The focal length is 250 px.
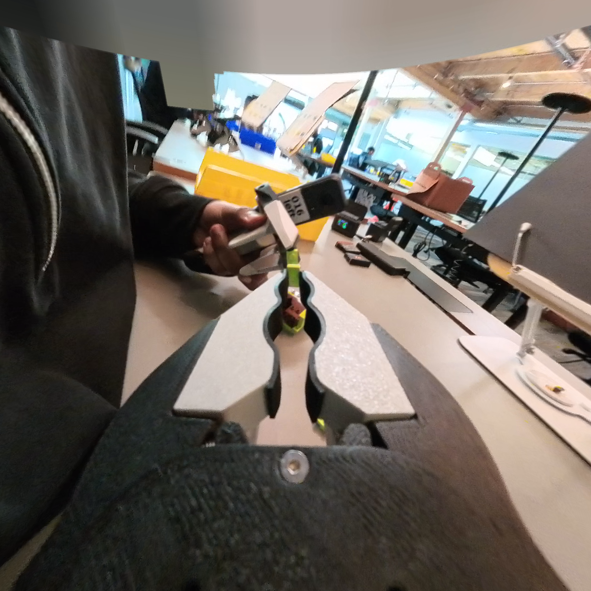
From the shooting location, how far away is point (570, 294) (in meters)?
0.31

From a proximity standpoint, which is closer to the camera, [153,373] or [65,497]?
[153,373]

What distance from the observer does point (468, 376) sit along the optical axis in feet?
1.13

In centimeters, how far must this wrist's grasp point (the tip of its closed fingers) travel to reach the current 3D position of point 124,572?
13.1

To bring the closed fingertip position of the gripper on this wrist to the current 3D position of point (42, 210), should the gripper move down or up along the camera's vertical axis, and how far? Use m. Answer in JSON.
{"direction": "up", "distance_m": 0.027}

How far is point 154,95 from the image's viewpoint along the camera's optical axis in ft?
5.78

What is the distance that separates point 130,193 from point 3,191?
0.24 metres

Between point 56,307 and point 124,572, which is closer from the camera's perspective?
point 124,572

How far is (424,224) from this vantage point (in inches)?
82.00

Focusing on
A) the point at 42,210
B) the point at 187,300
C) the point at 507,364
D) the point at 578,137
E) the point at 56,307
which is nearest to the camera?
the point at 42,210

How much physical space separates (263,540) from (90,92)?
0.28 metres

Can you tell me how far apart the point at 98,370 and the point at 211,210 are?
0.20 metres

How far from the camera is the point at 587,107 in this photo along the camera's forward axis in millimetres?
2159

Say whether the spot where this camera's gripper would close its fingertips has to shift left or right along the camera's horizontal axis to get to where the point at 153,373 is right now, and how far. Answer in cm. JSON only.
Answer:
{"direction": "left", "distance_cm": 4.2}

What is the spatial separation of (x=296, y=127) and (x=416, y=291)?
1.23 meters

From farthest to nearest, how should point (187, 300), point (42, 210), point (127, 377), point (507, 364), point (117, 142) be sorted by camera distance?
point (507, 364), point (187, 300), point (117, 142), point (127, 377), point (42, 210)

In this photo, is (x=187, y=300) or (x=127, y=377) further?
(x=187, y=300)

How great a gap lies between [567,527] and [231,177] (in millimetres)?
601

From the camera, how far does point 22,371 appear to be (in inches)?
5.36

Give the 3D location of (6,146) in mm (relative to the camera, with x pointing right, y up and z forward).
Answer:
(-117, 60, 100)

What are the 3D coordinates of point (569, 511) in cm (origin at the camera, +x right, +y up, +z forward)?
(24.6, -19.4, 22.2)

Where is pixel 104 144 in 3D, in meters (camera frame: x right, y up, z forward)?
(-0.160, 0.127, 0.208)

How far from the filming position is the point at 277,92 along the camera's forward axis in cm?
217.8

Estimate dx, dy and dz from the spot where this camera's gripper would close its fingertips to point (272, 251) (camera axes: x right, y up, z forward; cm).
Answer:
(-2.5, 3.3, 10.9)

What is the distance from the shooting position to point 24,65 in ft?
0.41

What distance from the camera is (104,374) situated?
0.18 meters

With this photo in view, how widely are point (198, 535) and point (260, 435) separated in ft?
0.55
